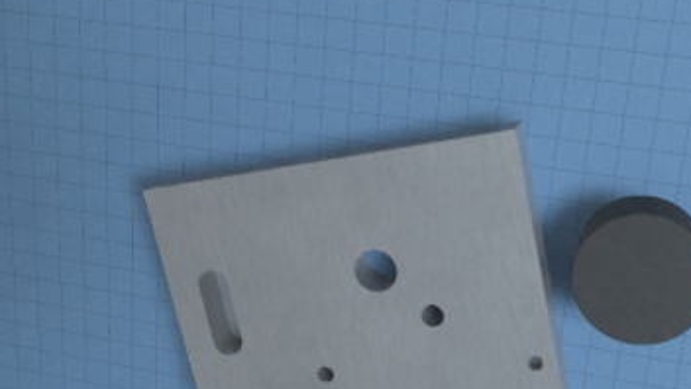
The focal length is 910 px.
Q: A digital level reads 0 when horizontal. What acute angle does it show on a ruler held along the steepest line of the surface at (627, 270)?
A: 0 deg
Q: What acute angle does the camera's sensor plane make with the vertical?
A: 67 deg
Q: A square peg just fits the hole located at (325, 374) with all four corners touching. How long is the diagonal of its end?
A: 0.9 centimeters
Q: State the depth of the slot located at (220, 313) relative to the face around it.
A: 2.0 centimeters
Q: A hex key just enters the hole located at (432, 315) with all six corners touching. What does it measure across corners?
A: 1.1 centimeters
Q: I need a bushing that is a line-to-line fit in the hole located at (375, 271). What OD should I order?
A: 2.1 centimeters
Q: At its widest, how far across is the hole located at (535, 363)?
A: 0.8 centimeters
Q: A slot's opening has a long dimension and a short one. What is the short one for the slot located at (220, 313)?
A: 1.6 centimeters
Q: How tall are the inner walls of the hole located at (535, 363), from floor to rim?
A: 0.9 centimeters
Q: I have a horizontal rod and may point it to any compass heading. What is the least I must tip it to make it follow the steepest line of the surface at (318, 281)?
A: 0 deg
